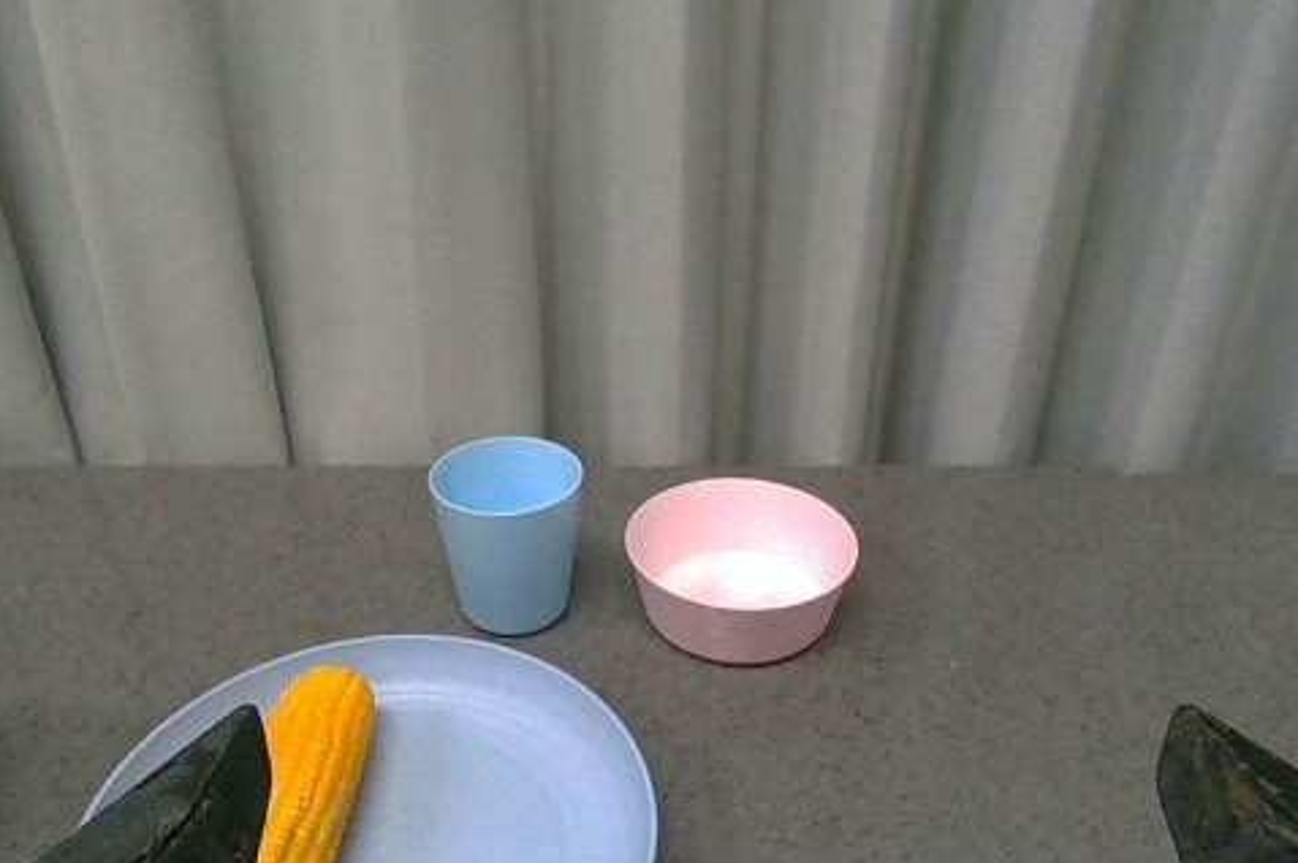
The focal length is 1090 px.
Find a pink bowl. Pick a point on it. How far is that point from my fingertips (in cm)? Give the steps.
Where the fingertips would meet: at (689, 733), depth ≈ 10.0 cm
Pink bowl: at (745, 560), depth ≈ 60.6 cm
Ahead = object depth - fingertip depth = 60.6 - 10.0 = 50.6 cm
Right of the fingertips ≈ 7.1 cm
Down from the fingertips ≈ 1.6 cm
Straight-line distance = √(ahead² + right² + down²) = √(50.6² + 7.1² + 1.6²) = 51.1 cm
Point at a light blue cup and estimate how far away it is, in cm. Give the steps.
Location: (503, 489)
Edge pixels: (441, 535), (577, 535)
Span in pixels = 577 - 441 = 136 px
True span ≈ 6.7 cm
Depth = focal length × true span / span in pixels = 1090 × 6.7 / 136 = 53.7 cm
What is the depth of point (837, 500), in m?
0.677
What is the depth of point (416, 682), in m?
0.506
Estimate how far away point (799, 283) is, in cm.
67.2
